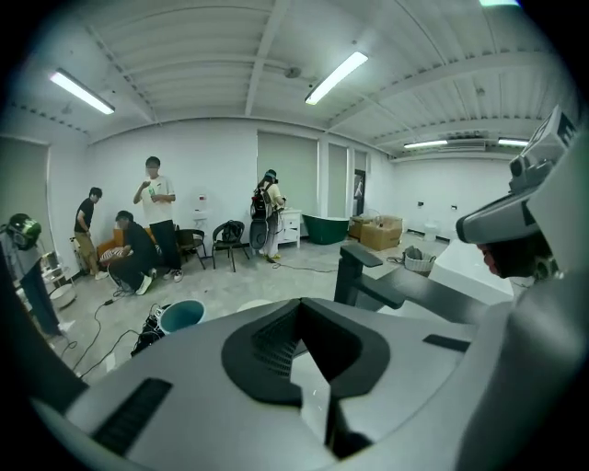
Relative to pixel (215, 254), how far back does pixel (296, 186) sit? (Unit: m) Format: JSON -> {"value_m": 0.69}
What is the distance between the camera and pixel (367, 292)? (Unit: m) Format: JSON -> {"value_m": 0.23}
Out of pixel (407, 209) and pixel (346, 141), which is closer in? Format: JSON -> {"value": "pixel (346, 141)"}
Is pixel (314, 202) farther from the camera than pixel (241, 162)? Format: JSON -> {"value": true}
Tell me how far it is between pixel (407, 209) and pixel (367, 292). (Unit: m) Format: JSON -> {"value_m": 5.05}
